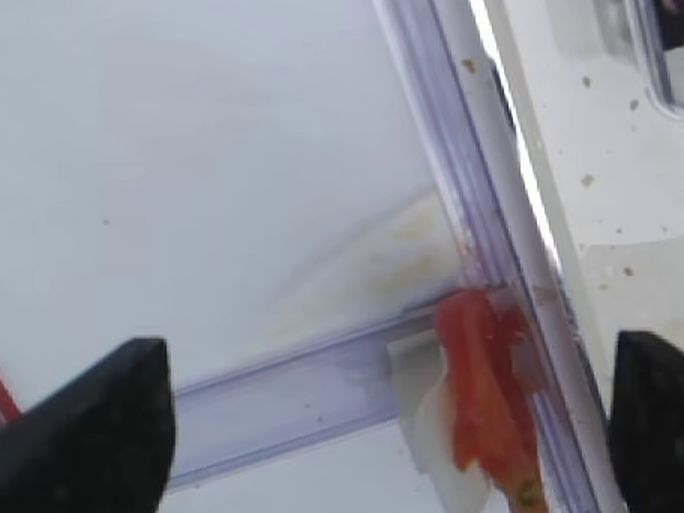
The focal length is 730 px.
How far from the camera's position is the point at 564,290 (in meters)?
0.227

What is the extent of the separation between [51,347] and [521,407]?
0.148 m

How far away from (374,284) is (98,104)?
96 mm

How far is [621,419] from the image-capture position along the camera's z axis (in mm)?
116

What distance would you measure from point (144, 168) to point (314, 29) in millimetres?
65

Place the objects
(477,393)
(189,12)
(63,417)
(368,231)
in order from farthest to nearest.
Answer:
(368,231), (189,12), (477,393), (63,417)

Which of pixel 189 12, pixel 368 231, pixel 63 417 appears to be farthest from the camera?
pixel 368 231

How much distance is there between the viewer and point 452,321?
0.614ft

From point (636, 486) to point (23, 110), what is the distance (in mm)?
185

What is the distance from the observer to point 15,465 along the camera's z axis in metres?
0.083

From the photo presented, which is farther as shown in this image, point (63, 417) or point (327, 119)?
point (327, 119)

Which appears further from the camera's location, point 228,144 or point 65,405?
point 228,144

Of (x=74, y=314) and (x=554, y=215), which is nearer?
(x=554, y=215)

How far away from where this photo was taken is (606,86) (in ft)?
0.661

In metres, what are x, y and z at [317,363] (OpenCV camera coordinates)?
(-0.008, 0.035, 0.242)

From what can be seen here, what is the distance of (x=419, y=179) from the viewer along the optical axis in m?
0.216

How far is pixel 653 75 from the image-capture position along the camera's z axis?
7.87 inches

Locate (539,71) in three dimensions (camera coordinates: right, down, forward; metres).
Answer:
(0.055, -0.052, 0.201)

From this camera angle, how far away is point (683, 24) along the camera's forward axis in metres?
0.181

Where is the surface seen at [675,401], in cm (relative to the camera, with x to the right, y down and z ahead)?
(4.4, 1.9, 9.6)

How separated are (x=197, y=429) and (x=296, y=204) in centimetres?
8.7

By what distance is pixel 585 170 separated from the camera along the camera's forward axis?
21.1cm
